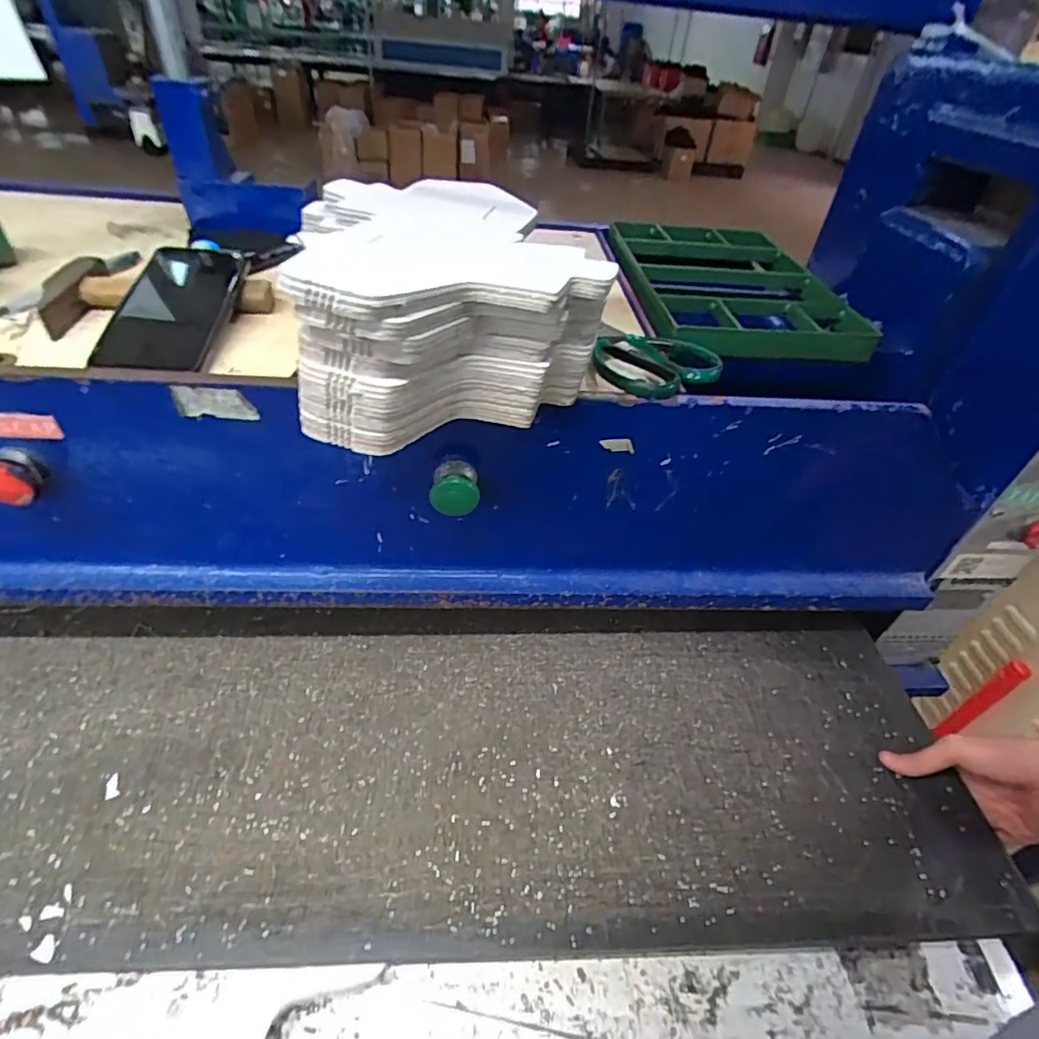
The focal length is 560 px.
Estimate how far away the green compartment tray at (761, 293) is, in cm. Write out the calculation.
Endpoints: (609, 229), (878, 344)
Physical span ~ 31.4 cm
Apparent span = sqrt((878 - 609)**2 + (344 - 229)**2) = 293 px
Depth = focal length * physical span / apparent span = 560 * 31.4 / 293 = 60.0 cm
